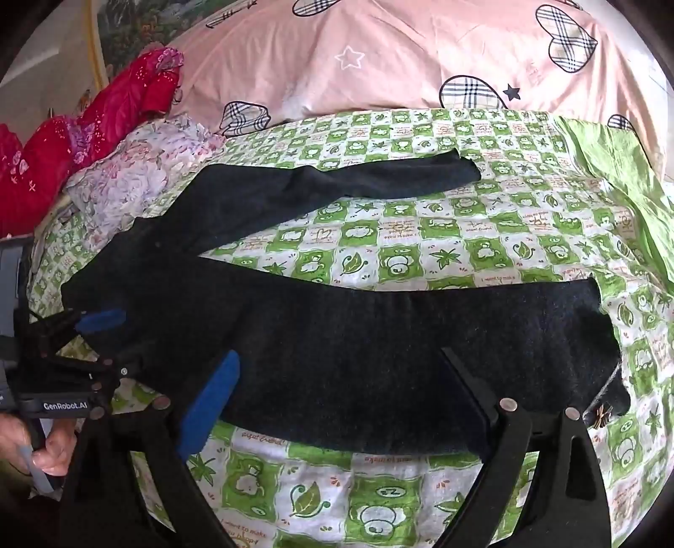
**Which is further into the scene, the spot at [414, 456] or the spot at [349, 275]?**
The spot at [349, 275]

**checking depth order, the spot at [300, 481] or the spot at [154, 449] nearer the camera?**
The spot at [154, 449]

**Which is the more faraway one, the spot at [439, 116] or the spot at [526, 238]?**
The spot at [439, 116]

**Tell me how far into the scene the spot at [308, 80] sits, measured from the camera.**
Around 43.8 centimeters

